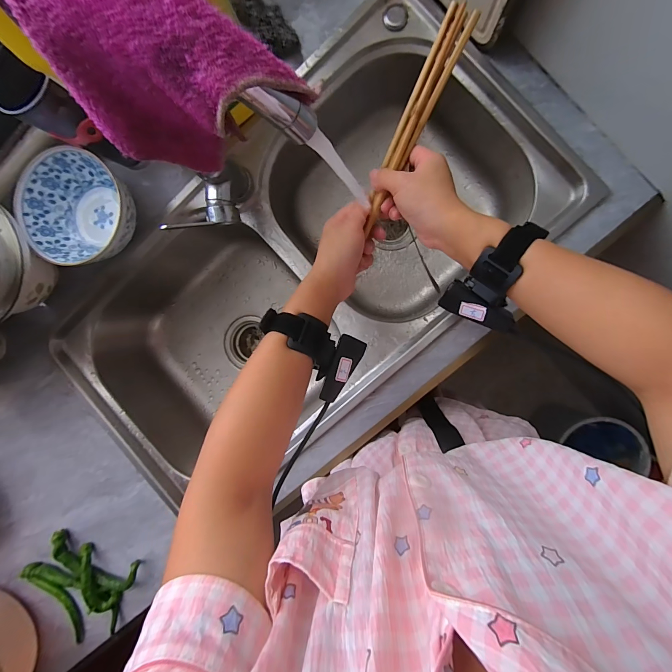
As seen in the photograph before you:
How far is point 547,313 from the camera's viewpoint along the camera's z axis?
0.845 ft

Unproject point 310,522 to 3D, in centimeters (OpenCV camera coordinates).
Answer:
(-1.8, 13.8, 24.8)

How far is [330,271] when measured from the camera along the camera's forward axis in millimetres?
322

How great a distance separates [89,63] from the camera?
0.515 feet

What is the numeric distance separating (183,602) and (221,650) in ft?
0.11

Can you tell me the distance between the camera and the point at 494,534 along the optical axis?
0.21 meters

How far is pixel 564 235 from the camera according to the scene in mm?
413

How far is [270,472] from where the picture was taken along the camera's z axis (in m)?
0.27

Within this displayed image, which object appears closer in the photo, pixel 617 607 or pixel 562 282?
pixel 617 607

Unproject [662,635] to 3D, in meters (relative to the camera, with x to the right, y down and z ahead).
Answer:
(0.157, 0.144, 0.158)

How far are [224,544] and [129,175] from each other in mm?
543

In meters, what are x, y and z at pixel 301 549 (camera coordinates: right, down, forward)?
(-0.021, 0.138, 0.218)

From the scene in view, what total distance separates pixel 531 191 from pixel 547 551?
0.43 meters

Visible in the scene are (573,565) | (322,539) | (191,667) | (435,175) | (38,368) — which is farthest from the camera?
(38,368)

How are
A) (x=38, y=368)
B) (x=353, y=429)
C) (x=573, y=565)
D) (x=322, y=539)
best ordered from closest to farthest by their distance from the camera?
(x=573, y=565)
(x=322, y=539)
(x=353, y=429)
(x=38, y=368)

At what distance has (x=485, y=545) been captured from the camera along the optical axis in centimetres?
20.4

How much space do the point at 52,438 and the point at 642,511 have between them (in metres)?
0.76

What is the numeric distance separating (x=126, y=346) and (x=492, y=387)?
132.0 centimetres

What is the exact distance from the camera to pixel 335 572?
0.714ft

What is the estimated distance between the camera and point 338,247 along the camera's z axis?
1.064ft

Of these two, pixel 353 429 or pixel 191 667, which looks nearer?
pixel 191 667

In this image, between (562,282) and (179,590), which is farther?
(562,282)

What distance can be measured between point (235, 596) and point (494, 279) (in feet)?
0.93
